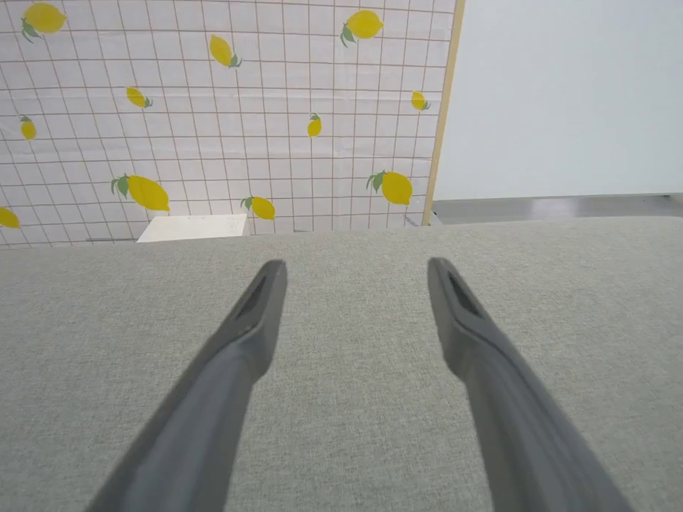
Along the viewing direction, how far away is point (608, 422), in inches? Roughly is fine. Looks like 8 in.
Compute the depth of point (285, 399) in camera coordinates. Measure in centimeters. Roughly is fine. Looks like 21 cm.
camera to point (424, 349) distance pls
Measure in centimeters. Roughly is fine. It's 24 cm away.
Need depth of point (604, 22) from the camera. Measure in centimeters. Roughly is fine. Point (604, 22) sits about 86 cm away.
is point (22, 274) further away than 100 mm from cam yes
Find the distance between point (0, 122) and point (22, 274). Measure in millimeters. Approximately 602 mm.
